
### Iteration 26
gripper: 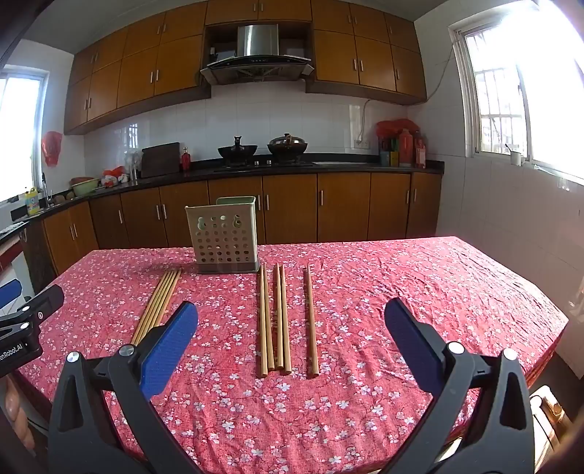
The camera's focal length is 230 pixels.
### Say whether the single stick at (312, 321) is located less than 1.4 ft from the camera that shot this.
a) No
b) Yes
b)

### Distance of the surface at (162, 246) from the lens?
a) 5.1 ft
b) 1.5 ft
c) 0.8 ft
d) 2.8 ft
a)


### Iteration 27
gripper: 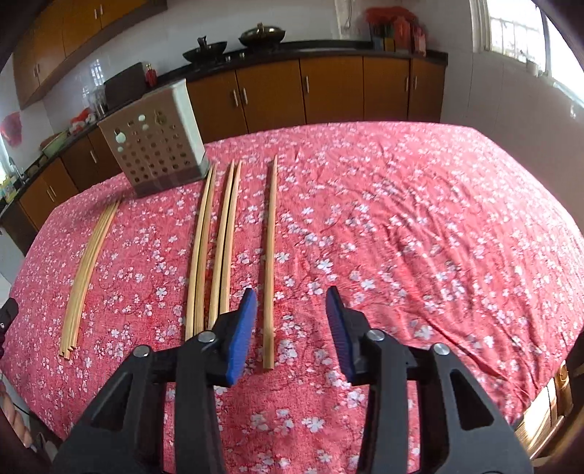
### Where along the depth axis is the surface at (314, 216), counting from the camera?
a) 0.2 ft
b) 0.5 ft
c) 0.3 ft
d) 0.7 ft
d)

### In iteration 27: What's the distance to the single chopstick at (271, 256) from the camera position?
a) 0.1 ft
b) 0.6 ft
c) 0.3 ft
b)

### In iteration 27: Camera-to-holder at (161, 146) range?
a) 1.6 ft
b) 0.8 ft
b)


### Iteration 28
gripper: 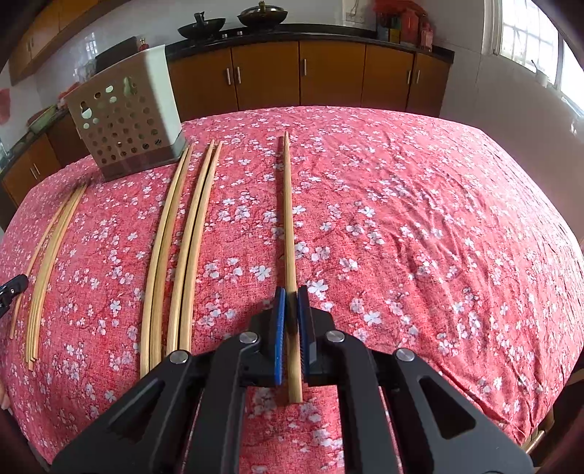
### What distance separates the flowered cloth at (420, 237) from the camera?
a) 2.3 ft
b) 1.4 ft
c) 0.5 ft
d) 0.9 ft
c)

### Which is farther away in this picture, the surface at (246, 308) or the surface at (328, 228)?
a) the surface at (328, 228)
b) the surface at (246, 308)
a)


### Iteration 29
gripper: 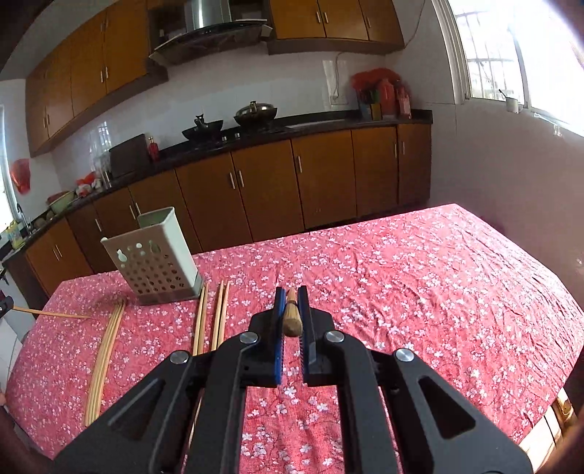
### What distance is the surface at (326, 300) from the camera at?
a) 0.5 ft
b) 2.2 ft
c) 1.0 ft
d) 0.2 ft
c)

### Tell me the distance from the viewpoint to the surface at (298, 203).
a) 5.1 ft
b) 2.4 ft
a)


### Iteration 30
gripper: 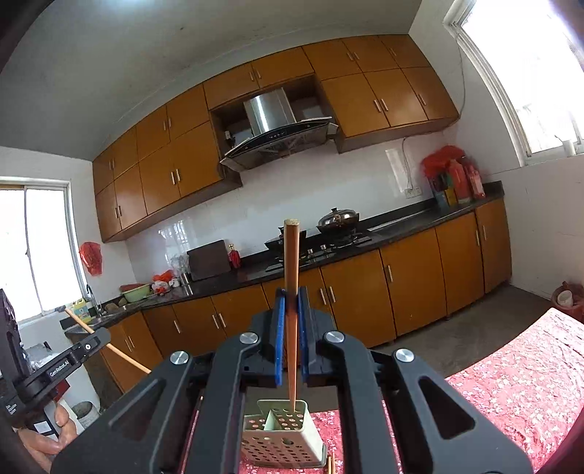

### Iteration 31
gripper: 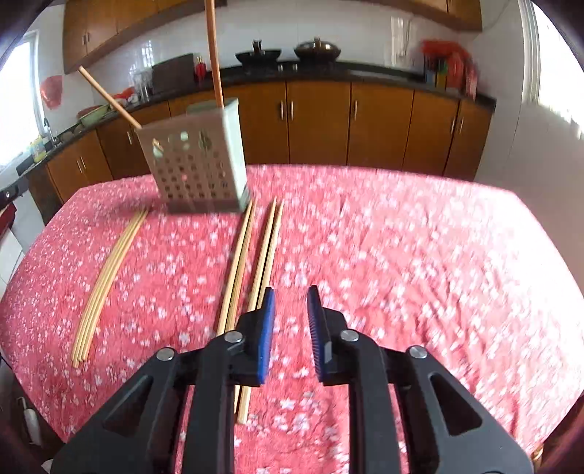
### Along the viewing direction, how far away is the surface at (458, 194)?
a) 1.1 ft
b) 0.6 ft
a)

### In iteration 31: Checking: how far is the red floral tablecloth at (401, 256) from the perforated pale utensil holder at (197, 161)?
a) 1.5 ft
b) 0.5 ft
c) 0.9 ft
c)

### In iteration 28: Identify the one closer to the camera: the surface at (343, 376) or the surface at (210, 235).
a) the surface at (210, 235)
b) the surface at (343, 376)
b)

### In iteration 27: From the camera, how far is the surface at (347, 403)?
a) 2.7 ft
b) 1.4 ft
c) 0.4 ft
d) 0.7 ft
c)

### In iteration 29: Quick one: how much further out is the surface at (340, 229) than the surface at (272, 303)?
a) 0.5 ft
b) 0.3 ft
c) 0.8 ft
a)

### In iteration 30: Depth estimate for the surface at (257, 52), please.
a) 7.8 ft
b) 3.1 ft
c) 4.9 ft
c)

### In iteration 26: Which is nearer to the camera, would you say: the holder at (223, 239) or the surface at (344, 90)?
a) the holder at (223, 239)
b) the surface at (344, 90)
a)

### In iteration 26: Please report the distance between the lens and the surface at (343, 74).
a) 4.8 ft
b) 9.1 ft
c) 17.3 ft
a)

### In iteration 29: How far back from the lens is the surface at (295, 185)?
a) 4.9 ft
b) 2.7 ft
a)

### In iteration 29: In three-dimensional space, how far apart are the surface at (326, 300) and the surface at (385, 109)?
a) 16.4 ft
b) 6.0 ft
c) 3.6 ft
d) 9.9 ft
b)

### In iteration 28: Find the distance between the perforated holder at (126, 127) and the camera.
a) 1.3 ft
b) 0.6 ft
b)

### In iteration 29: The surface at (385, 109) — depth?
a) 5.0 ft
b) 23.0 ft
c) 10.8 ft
a)

